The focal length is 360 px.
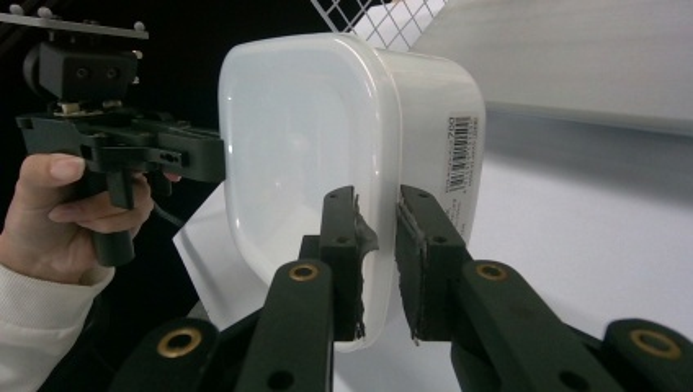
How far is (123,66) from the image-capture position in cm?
22.5

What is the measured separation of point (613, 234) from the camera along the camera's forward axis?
0.197 meters

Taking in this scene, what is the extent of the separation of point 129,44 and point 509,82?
281 mm

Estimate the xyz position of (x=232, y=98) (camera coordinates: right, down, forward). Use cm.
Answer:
(-5.9, -5.0, 18.4)

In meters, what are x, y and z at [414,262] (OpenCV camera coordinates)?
(0.016, 0.015, 0.081)

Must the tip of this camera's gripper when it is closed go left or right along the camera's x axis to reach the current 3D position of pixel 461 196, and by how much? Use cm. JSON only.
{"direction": "right", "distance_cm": 3.7}

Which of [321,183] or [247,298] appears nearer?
[321,183]

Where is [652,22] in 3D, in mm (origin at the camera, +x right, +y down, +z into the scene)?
(209, -118, 240)

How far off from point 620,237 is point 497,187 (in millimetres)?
81

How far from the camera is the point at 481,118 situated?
13.7 cm

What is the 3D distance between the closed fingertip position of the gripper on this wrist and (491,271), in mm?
47

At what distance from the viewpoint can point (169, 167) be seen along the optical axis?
0.198 metres

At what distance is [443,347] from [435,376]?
18 mm

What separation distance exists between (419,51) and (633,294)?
1.035ft

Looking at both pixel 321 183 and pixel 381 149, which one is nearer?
pixel 381 149

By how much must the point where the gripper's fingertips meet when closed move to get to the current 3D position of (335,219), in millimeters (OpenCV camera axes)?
(-11, -1, -28)

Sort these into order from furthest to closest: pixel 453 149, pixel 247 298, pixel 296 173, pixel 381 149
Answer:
pixel 247 298, pixel 296 173, pixel 453 149, pixel 381 149

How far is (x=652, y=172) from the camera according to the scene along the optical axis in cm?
20.3

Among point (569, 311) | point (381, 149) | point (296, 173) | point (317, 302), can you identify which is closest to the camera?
point (317, 302)

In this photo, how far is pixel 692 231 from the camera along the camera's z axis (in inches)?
7.02

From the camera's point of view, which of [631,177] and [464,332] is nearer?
[464,332]

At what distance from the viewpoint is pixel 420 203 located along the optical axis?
0.091 meters

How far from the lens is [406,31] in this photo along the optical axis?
471 millimetres

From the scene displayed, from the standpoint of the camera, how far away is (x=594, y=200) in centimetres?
21.4

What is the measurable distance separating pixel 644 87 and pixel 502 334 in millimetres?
246

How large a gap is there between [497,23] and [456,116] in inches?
11.00

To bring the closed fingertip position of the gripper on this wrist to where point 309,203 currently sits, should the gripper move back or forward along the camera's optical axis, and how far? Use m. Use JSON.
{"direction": "forward", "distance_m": 0.049}
